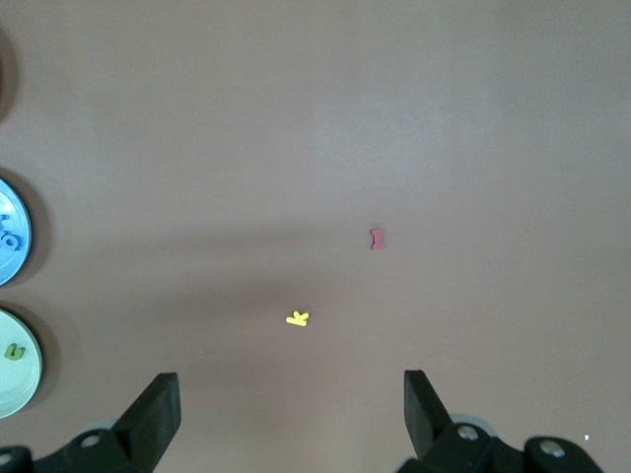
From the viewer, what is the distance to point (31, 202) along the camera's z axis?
59.6cm

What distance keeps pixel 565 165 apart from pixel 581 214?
0.082 meters

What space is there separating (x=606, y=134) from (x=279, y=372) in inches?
24.79

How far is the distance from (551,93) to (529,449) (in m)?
0.613

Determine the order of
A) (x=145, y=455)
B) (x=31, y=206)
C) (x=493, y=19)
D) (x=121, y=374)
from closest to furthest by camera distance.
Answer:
(x=145, y=455), (x=493, y=19), (x=31, y=206), (x=121, y=374)

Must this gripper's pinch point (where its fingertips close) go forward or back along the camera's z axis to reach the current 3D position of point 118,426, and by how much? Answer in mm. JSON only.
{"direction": "back", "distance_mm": 50}

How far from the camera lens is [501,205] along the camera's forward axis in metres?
0.587

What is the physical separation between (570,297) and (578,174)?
194 mm

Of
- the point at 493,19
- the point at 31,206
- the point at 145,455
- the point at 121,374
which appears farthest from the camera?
the point at 121,374

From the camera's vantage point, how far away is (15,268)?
0.590 meters

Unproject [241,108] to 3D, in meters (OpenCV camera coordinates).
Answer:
(-0.115, -0.194, 0.571)

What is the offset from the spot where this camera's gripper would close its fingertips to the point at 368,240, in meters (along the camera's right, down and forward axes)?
(0.090, -0.055, 0.433)

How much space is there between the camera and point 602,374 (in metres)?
0.625

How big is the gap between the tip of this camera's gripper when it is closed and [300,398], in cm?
51.8

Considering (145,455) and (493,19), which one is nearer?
(145,455)

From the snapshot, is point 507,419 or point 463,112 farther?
point 507,419

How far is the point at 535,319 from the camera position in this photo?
612 millimetres

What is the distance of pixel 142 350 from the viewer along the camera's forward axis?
629 mm

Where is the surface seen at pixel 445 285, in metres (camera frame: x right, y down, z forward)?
(0.203, 0.075, 0.606)

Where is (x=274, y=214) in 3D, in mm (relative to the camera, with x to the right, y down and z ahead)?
(-67, -37, 593)

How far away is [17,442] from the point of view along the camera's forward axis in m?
0.656

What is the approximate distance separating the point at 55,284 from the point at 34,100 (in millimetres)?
288

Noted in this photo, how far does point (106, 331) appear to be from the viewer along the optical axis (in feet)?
2.051

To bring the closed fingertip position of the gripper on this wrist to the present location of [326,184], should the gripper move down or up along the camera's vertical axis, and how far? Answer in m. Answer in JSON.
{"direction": "up", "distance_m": 0.141}

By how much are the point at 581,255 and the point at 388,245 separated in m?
0.305

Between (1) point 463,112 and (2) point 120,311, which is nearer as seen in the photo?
(1) point 463,112

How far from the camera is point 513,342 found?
2.029 feet
